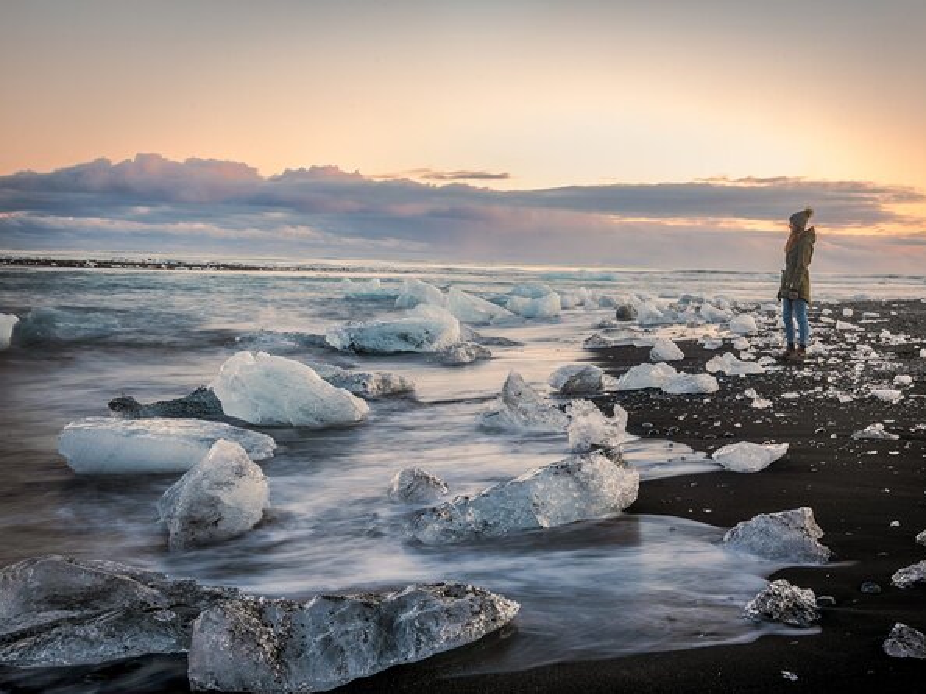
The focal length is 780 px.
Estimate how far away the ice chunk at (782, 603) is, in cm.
241.2
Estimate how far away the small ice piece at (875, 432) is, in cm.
506.8
